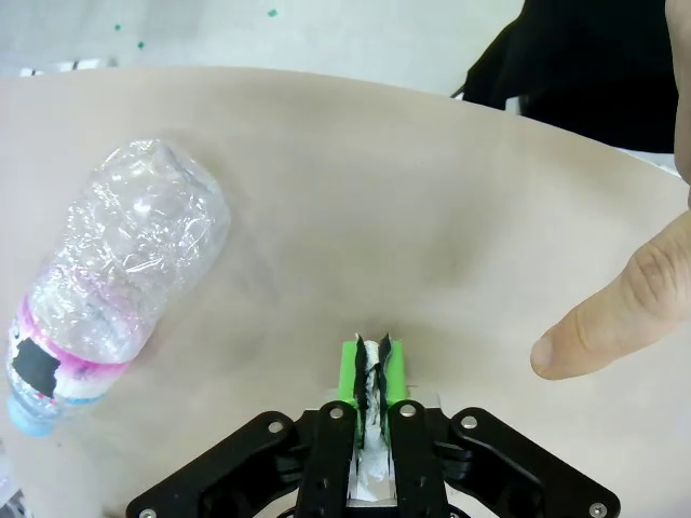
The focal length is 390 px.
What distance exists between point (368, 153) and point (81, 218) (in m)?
0.109

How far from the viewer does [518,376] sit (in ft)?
0.538

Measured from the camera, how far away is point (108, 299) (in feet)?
0.399

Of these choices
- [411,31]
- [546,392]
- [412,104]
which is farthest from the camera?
[411,31]

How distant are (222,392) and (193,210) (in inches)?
3.64

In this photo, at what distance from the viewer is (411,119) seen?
14.5 centimetres

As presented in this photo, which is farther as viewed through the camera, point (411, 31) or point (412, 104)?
point (411, 31)

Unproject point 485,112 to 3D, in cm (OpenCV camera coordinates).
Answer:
(5.5, -6.1, 14.3)

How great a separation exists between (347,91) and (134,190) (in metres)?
0.088

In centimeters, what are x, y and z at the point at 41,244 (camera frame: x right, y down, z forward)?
(-16.2, -1.0, 16.0)

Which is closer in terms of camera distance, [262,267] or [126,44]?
[262,267]

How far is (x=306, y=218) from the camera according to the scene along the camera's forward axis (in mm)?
154

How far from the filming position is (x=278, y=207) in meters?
0.154

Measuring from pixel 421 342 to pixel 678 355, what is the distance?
157 millimetres

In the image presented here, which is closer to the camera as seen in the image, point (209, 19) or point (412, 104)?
point (412, 104)

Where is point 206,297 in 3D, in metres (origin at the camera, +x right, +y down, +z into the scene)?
(-0.062, 0.014, 0.162)

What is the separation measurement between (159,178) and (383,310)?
100 mm

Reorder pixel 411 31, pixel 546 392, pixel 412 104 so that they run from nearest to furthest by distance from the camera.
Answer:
pixel 412 104 < pixel 546 392 < pixel 411 31

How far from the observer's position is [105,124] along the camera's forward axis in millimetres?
149

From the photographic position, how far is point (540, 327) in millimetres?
159

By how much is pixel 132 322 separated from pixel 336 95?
0.119 metres

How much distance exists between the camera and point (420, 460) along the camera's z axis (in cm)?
8.5

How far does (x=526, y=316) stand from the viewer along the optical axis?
0.159 metres
